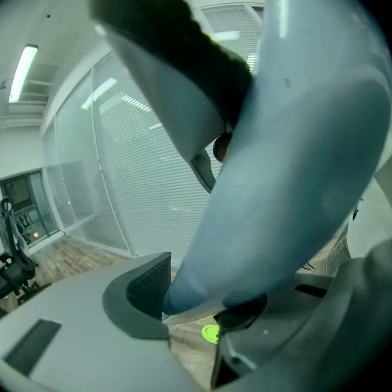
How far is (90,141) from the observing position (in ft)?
3.010

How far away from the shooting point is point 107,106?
0.772 meters

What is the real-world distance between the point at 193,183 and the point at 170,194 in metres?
0.213

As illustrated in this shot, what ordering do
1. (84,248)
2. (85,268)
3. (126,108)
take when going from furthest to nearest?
(84,248), (85,268), (126,108)

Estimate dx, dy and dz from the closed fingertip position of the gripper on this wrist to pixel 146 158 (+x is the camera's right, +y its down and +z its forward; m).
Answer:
(-0.400, -0.368, 0.756)

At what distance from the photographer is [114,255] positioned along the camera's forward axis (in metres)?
1.376

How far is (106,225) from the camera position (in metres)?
1.244

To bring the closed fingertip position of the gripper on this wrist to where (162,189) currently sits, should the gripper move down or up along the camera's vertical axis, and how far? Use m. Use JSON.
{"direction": "up", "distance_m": 0.108}

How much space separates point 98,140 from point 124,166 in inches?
18.31

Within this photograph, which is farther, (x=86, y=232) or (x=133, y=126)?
(x=86, y=232)

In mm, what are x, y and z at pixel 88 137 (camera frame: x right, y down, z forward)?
(-1210, -689, 910)

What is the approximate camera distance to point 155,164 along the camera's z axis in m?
0.870

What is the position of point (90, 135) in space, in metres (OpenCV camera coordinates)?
(-1.154, -0.698, 0.894)

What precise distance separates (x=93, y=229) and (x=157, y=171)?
1599mm

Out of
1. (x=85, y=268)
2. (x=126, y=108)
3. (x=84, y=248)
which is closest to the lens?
(x=126, y=108)

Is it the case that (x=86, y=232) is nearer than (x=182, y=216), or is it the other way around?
(x=182, y=216)

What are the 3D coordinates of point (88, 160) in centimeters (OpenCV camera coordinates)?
(-126.0, -43.4, 99.9)

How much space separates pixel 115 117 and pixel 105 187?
2.435 feet

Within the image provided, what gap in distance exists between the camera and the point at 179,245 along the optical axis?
1.054 m

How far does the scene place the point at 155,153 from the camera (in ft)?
2.758

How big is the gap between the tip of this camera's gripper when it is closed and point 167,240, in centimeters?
106.1

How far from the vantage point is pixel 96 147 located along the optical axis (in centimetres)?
92.1

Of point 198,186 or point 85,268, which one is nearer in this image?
point 198,186

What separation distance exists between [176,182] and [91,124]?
1209 millimetres

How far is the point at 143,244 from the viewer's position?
117.1 centimetres

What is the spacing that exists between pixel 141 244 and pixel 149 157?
0.963 m
